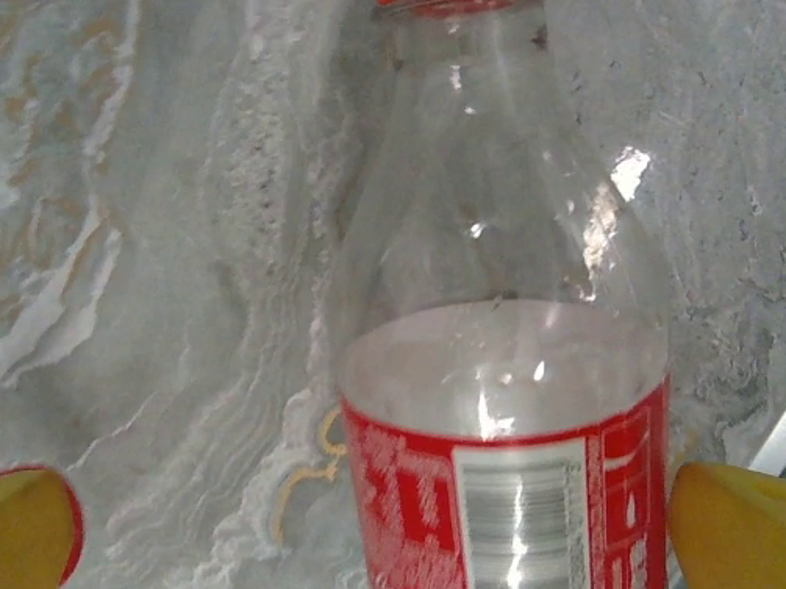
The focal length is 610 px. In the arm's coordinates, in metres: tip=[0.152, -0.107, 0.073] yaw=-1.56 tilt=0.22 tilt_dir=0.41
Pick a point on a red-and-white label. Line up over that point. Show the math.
Red-and-white label: at (513, 538)
Going straight down, the gripper lands at: (375, 465)
Error right in the picture ~ 0.022 m
Error up in the picture ~ -0.007 m
Picture right, in the arm's axes = (cos(yaw), sin(yaw)) = (cos(-1.56), sin(-1.56)) = (0.011, -1.000)
Picture up, in the arm's axes = (-sin(yaw), cos(yaw)) = (1.000, 0.011)
Move = error right * picture right + error up * picture up = 0.022 * (0.011, -1.000) + (-0.007) * (1.000, 0.011) = (-0.007, -0.022) m
Goal = tip + move = (0.152, -0.107) + (-0.007, -0.022) = (0.145, -0.129) m
Distance to move = sqrt((-0.007)**2 + (-0.022)**2) = 0.023 m
Lined up before moving (within 0.02 m)? 0.023 >= 0.02, so no
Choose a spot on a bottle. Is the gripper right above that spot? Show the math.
Bottle: at (489, 328)
Going straight down, the gripper lands at: (375, 465)
Error right in the picture ~ 0.018 m
Error up in the picture ~ 0.024 m
Picture right, in the arm's axes = (cos(yaw), sin(yaw)) = (cos(-1.56), sin(-1.56)) = (0.011, -1.000)
Picture up, in the arm's axes = (-sin(yaw), cos(yaw)) = (1.000, 0.011)
Move = error right * picture right + error up * picture up = 0.018 * (0.011, -1.000) + 0.024 * (1.000, 0.011) = (0.024, -0.018) m
Goal = tip + move = (0.152, -0.107) + (0.024, -0.018) = (0.176, -0.125) m
Distance to move = sqrt(0.024**2 + (-0.018)**2) = 0.030 m
Lined up (within 0.02 m)? 0.030 >= 0.02, so no
